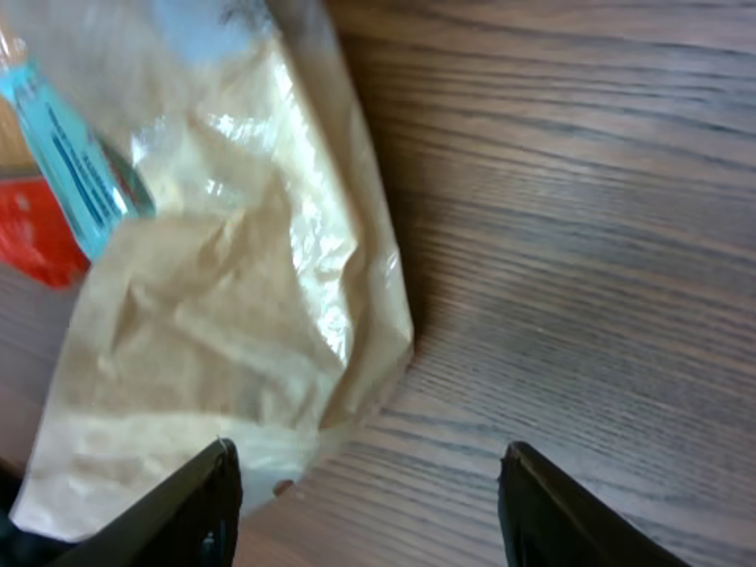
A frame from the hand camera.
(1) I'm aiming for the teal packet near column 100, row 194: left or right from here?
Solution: Left
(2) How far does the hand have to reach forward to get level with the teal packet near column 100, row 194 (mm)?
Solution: 173 mm
